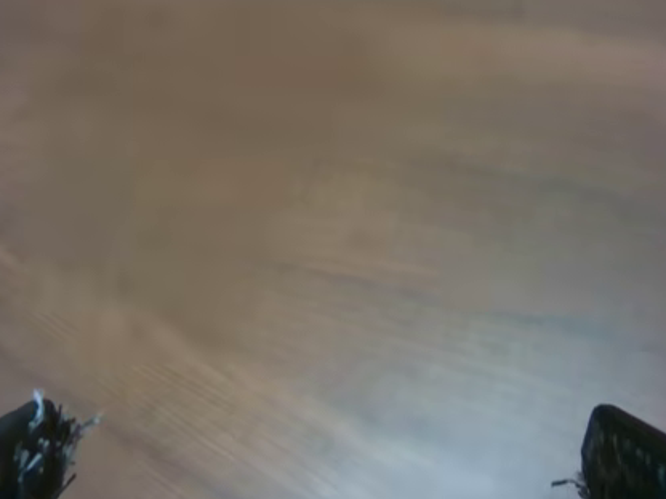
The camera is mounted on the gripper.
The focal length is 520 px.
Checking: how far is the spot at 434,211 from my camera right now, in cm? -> About 38.9cm.
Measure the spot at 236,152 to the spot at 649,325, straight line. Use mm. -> About 344mm.
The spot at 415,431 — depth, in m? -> About 0.322m.
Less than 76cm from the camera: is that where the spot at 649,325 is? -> Yes.
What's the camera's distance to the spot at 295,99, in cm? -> About 47.7cm.
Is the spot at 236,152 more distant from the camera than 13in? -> Yes.
